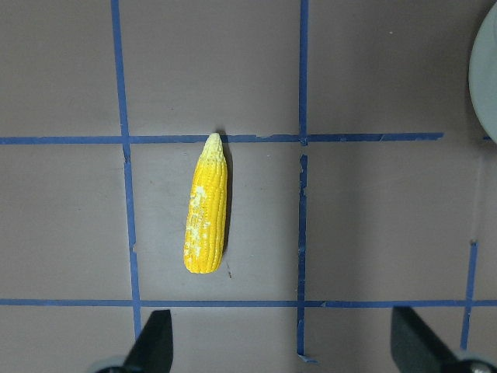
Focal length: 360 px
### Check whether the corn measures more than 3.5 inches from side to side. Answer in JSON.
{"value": false}

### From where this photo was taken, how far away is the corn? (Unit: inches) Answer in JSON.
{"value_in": 18.3}

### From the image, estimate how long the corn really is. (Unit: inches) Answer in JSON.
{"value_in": 7.3}

